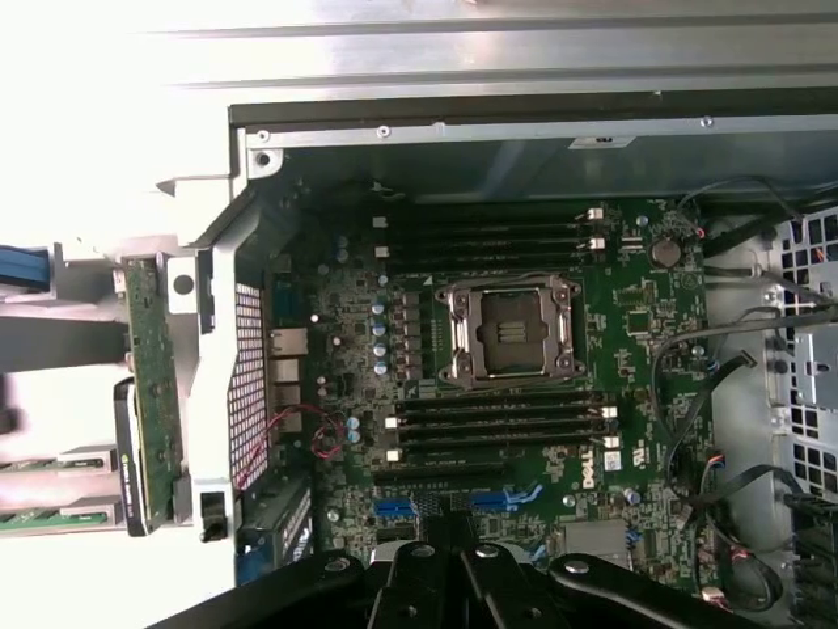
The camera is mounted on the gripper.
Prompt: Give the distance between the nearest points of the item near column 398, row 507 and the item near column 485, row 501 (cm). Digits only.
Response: 3.8

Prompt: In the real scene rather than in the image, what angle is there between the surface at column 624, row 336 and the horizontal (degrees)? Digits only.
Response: 1

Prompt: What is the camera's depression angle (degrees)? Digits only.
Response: 87

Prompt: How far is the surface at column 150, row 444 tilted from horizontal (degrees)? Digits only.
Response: 87

